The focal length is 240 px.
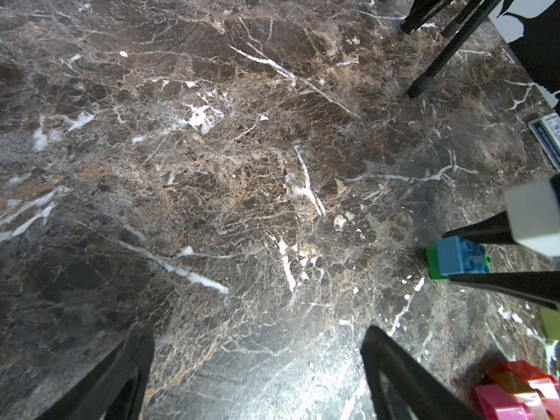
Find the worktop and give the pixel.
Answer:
(214, 182)

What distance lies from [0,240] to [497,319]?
0.448 meters

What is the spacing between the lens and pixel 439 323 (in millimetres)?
254

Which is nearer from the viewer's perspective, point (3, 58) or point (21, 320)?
point (21, 320)

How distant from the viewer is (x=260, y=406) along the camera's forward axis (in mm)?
165

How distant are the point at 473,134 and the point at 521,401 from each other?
316mm

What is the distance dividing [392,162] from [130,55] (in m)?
0.294

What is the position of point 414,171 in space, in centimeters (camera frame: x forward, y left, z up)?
(30.7, -16.0, 4.5)

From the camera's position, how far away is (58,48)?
0.170 m

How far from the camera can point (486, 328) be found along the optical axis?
0.916ft

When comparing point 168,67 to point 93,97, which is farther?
point 168,67

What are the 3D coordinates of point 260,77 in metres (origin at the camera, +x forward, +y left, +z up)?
(0.249, 0.022, 0.134)

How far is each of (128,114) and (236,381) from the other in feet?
0.679

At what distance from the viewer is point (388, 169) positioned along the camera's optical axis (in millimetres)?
289

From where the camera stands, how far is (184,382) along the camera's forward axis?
5.86 inches

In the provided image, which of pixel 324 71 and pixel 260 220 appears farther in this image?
pixel 324 71

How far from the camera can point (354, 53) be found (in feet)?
1.081

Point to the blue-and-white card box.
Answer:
[559, 146]

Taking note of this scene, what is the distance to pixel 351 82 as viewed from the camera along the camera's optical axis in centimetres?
30.8
